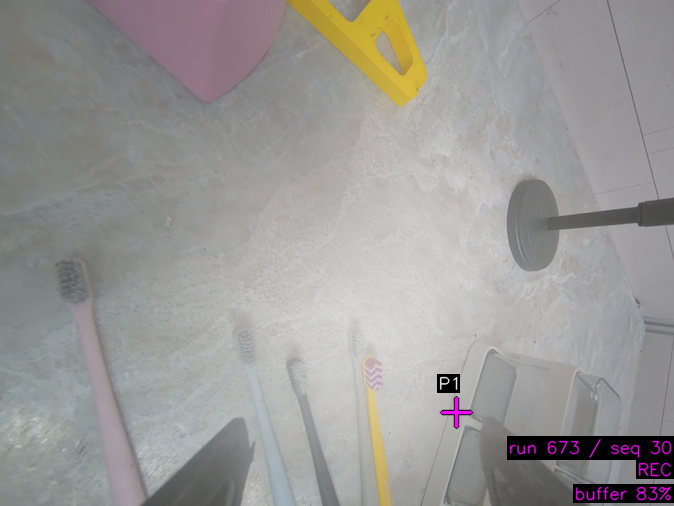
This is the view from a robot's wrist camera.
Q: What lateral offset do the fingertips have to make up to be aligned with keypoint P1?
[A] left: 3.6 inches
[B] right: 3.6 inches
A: [B] right: 3.6 inches
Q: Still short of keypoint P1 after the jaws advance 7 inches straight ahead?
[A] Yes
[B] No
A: [B] No
